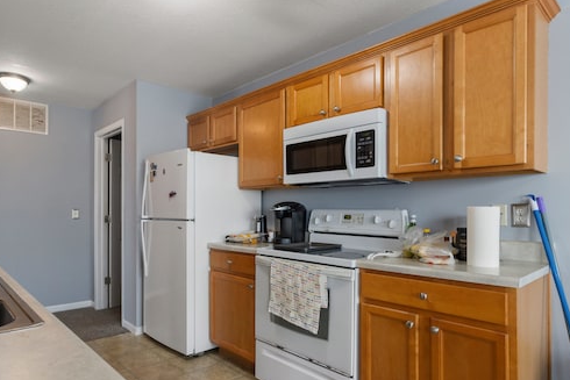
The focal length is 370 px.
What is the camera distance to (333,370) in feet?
6.75

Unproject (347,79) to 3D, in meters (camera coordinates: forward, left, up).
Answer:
(2.50, -0.39, 0.71)

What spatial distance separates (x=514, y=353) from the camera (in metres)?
1.57

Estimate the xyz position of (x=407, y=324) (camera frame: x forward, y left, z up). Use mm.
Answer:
(1834, -584, -651)

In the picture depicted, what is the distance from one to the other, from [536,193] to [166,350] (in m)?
2.84

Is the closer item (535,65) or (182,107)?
(535,65)

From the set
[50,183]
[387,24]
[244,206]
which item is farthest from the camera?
[50,183]

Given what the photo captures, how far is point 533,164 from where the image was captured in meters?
1.85

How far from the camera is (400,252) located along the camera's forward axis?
228cm

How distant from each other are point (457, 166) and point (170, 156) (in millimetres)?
2127

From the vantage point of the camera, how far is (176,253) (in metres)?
2.98

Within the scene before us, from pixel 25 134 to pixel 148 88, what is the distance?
5.28ft

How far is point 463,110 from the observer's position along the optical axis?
200 cm

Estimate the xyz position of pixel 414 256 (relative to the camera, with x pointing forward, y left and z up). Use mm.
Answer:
(2130, -709, -369)

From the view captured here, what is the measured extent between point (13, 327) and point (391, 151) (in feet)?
6.55

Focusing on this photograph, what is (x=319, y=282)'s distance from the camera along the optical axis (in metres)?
2.10

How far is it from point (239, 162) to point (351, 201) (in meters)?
1.03

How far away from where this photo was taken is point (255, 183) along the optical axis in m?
3.07

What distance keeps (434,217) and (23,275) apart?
4119 mm

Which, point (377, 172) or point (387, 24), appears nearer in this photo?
point (377, 172)

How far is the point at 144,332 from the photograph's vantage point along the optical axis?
3417 mm

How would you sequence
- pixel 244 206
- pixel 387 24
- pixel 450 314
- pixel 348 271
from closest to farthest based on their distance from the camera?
pixel 450 314, pixel 348 271, pixel 387 24, pixel 244 206
